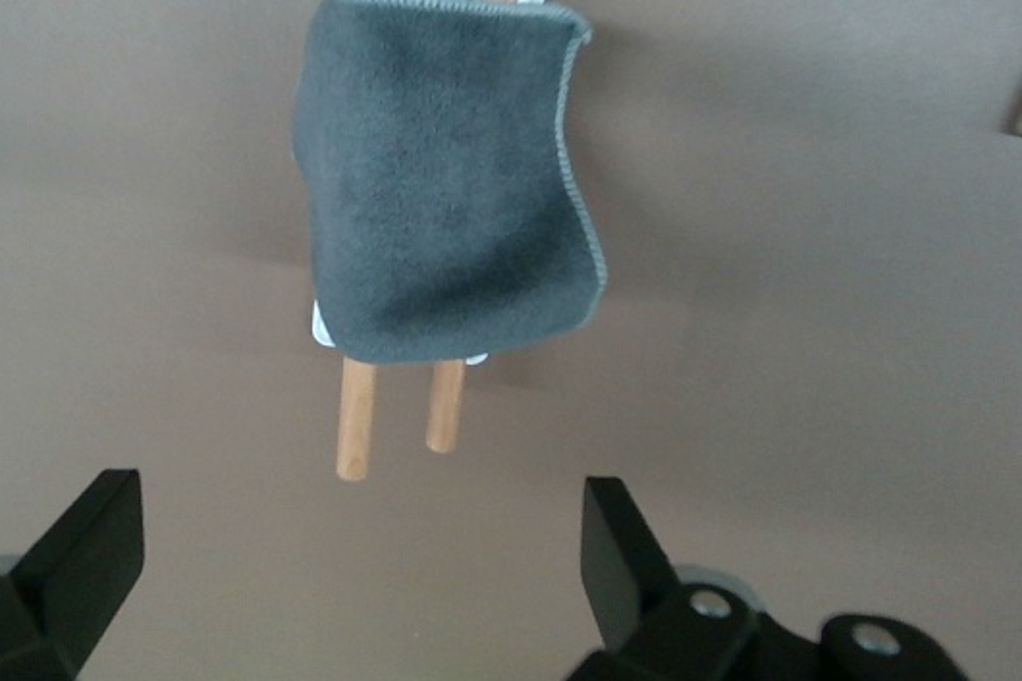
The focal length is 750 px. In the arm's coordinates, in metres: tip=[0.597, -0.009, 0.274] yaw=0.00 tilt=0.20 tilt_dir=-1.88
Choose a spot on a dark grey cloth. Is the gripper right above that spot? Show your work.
Dark grey cloth: at (454, 242)
Where the gripper would land: (406, 286)
Offset right in the picture ≈ 0.019 m
Offset up in the picture ≈ 0.015 m
Picture right, in the arm's axes = (cos(yaw), sin(yaw)) = (cos(0.00), sin(0.00)) = (1.000, 0.000)
Picture up, in the arm's axes = (-sin(yaw), cos(yaw)) = (0.000, 1.000)
Move = offset right · picture right + offset up · picture up = 0.019 · (1.000, 0.000) + 0.015 · (0.000, 1.000) = (0.019, 0.015) m
Goal = tip + move = (0.597, -0.009) + (0.019, 0.015) = (0.616, 0.006) m
Distance to move = √(0.019² + 0.015²) = 0.024 m
Lined up (within 0.02 m)? 0.024 ≥ 0.02, so no
